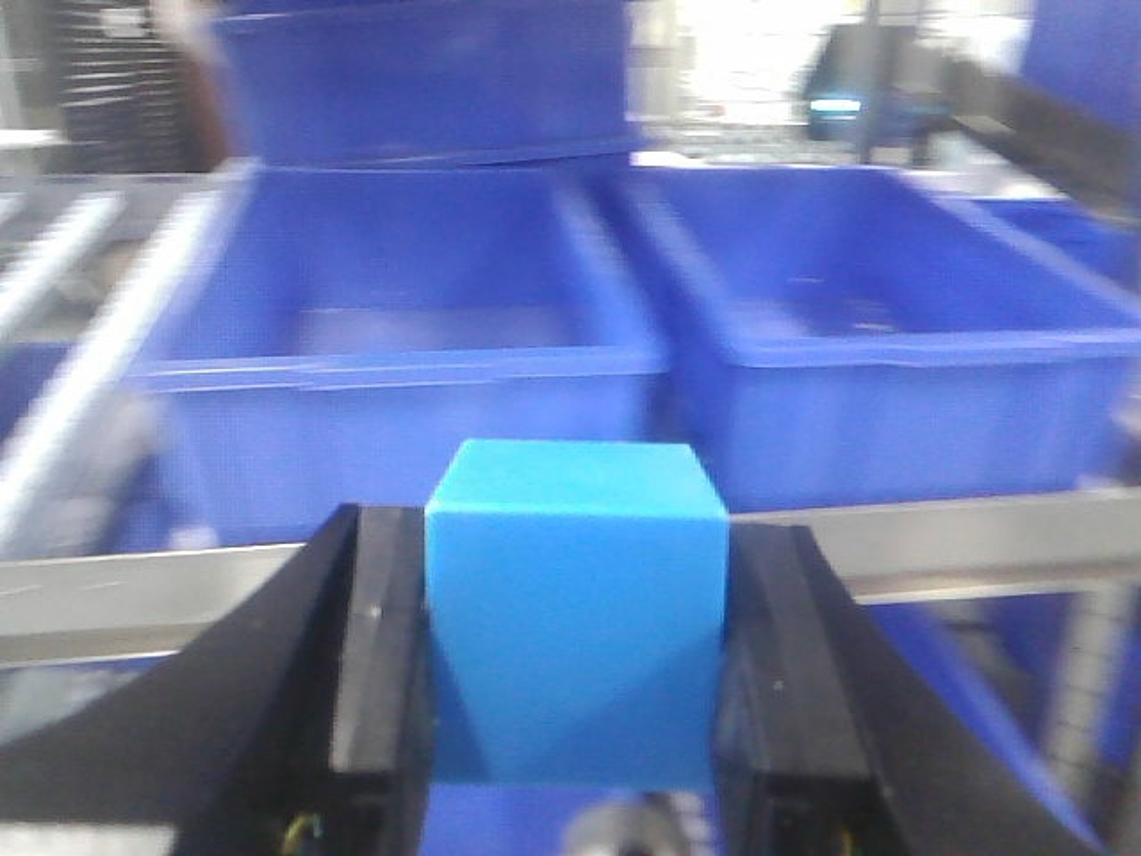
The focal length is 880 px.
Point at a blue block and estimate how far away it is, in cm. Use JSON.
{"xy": [573, 589], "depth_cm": 10.2}
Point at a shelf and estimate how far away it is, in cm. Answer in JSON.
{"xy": [963, 535], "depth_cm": 71.5}
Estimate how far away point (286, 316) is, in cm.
95.3
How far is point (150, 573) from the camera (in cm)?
63.0
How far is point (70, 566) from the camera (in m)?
0.63
